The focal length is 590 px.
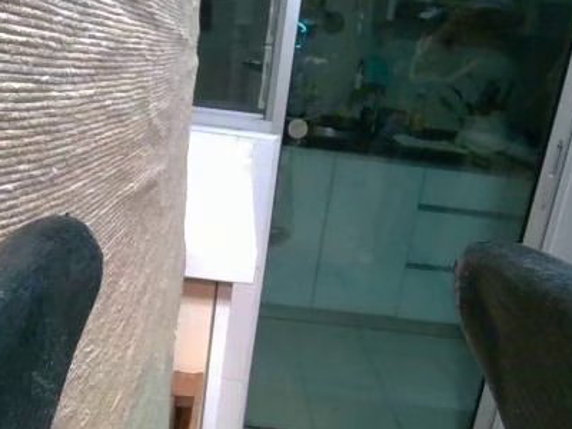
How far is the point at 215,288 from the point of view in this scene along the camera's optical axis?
682 mm

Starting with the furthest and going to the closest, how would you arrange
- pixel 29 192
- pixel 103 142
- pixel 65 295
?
pixel 103 142
pixel 29 192
pixel 65 295

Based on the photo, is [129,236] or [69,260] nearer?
[69,260]

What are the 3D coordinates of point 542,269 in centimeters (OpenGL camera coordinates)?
(3.7, -0.8, -8.7)

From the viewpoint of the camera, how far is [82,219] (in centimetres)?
12.2

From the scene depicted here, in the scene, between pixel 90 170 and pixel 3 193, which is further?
pixel 90 170

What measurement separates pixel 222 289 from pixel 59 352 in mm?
608

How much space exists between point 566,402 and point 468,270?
0.098ft

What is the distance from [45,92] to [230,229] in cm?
61.5

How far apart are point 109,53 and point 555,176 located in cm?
117.4

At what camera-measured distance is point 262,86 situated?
43.97 inches

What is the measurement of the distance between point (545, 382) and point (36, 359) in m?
0.066

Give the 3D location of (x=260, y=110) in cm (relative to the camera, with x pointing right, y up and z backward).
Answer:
(-5.0, 19.9, -112.3)

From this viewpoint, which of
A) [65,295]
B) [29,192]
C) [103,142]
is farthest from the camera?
[103,142]

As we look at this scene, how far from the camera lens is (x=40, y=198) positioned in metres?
0.108

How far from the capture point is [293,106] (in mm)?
1182

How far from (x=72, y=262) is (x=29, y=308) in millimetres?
17

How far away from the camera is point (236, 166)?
3.290 feet

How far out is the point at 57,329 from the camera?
81 millimetres

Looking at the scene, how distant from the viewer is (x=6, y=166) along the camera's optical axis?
0.329 feet

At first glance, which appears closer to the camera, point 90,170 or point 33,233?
point 33,233

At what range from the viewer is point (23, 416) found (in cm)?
6.9

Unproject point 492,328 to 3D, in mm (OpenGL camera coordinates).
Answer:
(32, -18, -93)
